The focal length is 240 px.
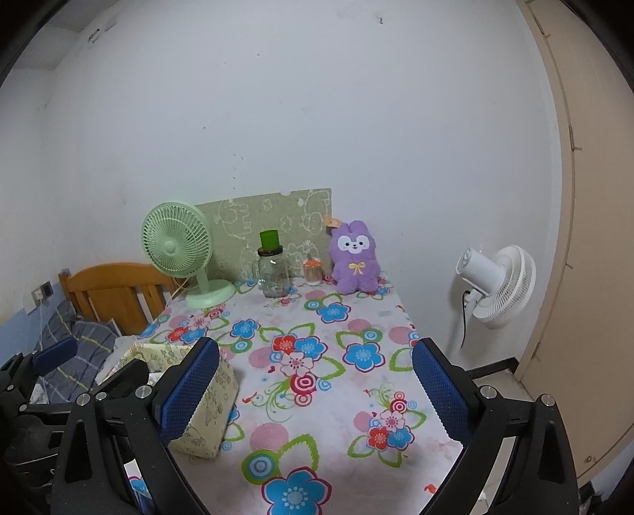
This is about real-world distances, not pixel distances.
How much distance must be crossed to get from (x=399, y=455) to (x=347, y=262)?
0.514 m

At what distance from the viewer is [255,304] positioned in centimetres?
67.8

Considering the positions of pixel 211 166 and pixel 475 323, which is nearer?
pixel 211 166

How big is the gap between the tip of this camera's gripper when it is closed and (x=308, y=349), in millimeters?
376

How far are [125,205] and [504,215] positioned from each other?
4.920 feet

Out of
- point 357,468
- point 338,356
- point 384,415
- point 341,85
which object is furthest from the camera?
point 341,85

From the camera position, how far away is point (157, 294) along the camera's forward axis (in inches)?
33.28

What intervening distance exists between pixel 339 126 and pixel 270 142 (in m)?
0.217

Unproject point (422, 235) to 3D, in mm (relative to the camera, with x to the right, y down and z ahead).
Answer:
(370, -124, 774)

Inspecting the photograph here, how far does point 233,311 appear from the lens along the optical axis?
65.4 cm

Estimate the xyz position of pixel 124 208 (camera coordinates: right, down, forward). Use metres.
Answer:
(-0.767, -0.254, 0.737)

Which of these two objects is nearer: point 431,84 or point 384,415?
point 384,415

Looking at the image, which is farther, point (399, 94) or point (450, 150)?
point (450, 150)

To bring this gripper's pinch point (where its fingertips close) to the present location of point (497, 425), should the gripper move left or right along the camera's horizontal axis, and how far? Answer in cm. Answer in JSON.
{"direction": "right", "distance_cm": 5.4}

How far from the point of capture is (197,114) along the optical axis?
0.621 metres

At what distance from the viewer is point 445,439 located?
250 millimetres

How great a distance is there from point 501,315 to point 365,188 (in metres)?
0.581

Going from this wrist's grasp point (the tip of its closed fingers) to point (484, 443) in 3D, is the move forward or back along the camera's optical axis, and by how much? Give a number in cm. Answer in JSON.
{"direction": "back", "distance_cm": 8.7}

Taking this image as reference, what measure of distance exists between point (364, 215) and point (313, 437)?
0.644 metres

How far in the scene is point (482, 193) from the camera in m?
0.704

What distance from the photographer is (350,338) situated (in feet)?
1.652

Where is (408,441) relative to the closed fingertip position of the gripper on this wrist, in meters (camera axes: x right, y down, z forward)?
(0.130, 0.202, 0.133)

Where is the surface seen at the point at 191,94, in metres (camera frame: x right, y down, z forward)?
(-0.419, -0.600, 0.587)

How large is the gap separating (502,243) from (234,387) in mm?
1032

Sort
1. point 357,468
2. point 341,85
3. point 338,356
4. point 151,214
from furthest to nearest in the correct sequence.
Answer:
point 341,85, point 151,214, point 338,356, point 357,468

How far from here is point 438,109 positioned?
0.603 m

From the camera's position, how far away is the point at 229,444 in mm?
280
